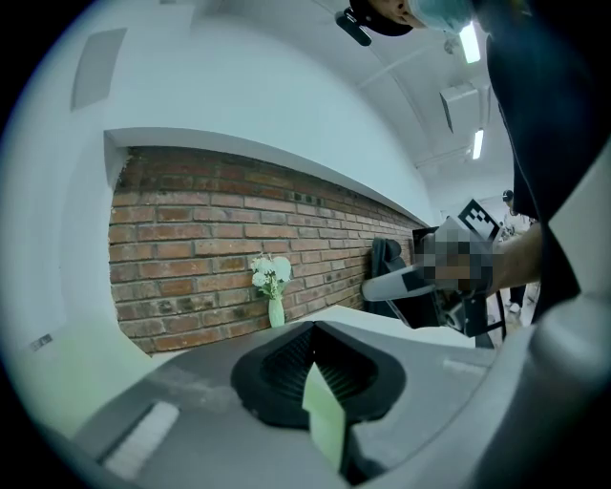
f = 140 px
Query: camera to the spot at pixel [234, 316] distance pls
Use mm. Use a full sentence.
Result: Seen from the camera, the spot at pixel [234, 316] lies at a depth of 444 millimetres.
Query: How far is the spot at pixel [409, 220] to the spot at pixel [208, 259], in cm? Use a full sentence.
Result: The straight-line distance between the spot at pixel [409, 220] and the spot at pixel [208, 259] is 227.4 centimetres.
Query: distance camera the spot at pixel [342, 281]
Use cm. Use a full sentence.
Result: The estimated depth of the spot at pixel [342, 281] from the camera is 79.3 centimetres.
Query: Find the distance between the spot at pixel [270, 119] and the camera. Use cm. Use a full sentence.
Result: The spot at pixel [270, 119] appears at a camera distance of 42.3 centimetres.
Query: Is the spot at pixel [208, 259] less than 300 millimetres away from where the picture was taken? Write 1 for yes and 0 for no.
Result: 0
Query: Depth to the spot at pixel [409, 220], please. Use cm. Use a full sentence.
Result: The spot at pixel [409, 220] is at a depth of 179.0 centimetres.
